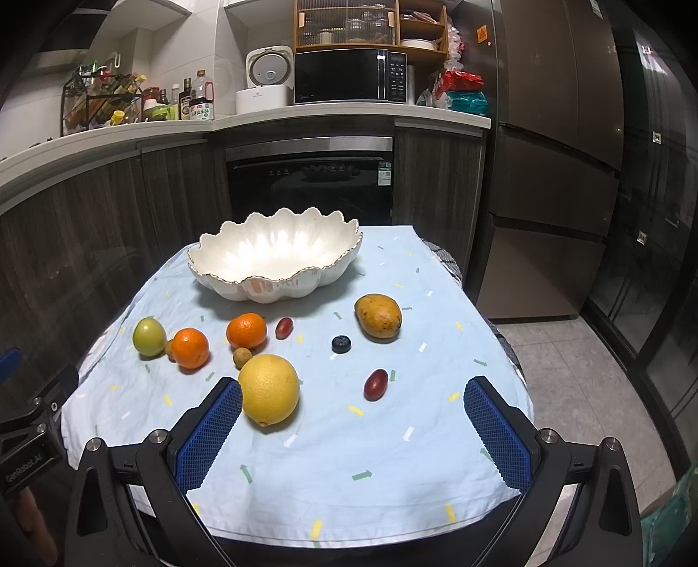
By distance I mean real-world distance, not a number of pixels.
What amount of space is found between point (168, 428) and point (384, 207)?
894 mm

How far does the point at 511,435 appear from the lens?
6.5 cm

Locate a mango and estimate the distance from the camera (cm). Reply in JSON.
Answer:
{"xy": [378, 316], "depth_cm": 28.9}

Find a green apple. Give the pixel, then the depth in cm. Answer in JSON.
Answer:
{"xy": [149, 337], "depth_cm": 24.9}

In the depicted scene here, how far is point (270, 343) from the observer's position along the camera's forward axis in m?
0.298

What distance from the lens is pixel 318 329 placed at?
1.051ft

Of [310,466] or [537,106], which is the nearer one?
[310,466]

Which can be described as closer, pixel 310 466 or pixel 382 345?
pixel 310 466

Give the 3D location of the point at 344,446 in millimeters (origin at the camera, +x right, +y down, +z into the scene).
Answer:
(-7, 117, 192)

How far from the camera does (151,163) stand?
1.511 feet

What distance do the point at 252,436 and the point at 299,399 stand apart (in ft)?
0.186

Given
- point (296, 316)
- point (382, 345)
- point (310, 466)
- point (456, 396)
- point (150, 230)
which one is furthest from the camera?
point (150, 230)

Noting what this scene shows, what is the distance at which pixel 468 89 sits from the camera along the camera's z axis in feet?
2.108

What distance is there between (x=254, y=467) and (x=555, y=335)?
4.312 feet

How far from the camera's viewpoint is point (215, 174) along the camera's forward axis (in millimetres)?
802

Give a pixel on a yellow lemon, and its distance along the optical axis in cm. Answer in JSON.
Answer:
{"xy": [268, 389], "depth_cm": 19.2}

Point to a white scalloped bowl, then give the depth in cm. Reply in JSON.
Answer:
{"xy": [275, 257], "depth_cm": 48.1}

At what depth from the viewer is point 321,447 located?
0.190 meters

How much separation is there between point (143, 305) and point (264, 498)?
1.237 ft

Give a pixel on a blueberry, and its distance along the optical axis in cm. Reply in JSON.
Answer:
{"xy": [341, 343], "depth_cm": 28.5}

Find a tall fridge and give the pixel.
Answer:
(563,153)

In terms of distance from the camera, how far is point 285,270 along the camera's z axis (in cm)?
43.8

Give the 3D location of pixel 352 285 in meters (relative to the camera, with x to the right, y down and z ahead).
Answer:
(-0.001, -0.021, 0.404)
